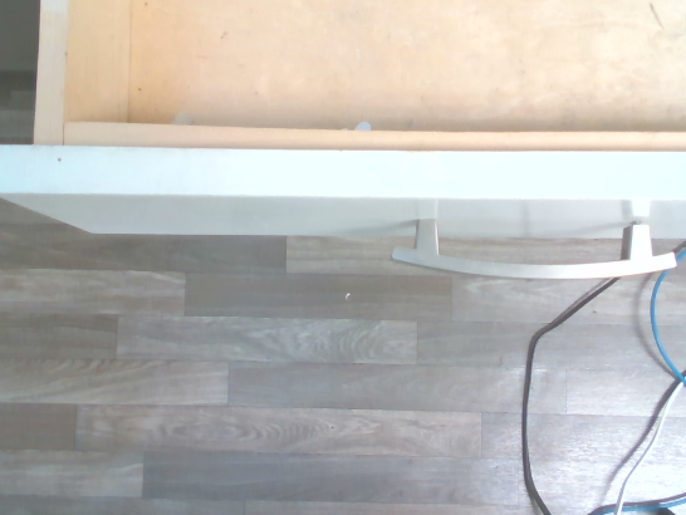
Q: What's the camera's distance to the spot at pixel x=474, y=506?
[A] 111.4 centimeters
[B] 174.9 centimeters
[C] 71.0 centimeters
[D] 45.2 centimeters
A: A
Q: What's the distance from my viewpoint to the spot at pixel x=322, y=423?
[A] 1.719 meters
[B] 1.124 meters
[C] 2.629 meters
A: B
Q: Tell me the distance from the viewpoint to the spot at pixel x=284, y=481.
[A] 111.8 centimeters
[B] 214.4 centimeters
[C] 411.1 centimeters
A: A
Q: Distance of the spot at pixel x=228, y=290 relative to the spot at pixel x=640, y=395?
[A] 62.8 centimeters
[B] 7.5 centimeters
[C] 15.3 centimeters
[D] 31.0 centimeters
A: A
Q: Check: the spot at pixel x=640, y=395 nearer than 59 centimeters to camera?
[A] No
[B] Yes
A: A
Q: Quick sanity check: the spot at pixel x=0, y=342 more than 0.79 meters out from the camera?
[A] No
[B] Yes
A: B
